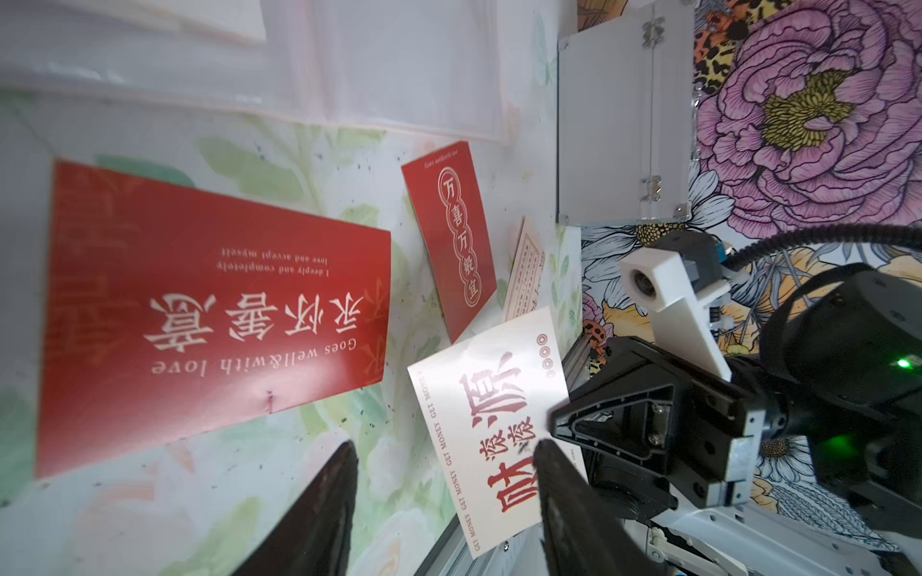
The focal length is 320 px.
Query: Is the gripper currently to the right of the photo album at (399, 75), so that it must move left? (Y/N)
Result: Y
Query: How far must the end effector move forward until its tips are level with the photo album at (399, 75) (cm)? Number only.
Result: 18.5
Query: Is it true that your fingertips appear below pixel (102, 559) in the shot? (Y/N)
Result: N
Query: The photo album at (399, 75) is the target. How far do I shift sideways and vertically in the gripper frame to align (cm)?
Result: 3.4 to the left, then 10.4 up
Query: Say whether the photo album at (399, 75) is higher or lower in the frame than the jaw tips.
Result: higher
